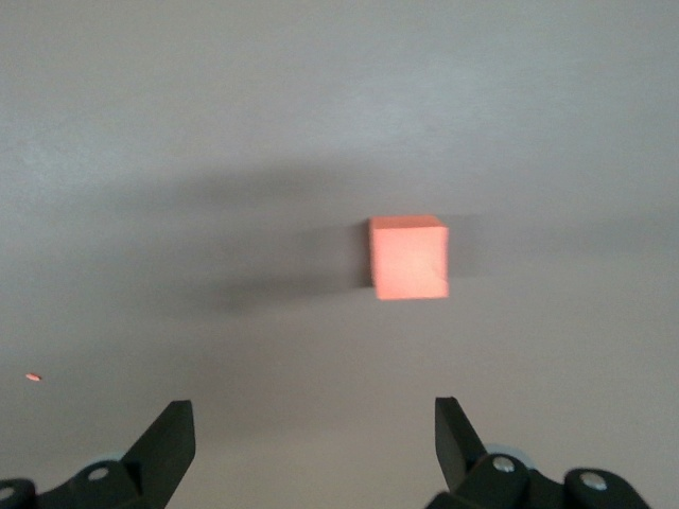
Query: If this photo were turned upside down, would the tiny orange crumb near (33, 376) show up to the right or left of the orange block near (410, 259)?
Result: right
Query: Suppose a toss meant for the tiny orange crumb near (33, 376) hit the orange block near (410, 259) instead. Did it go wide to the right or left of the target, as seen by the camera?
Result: right
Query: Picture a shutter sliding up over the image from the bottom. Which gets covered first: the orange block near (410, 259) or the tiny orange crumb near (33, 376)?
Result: the tiny orange crumb
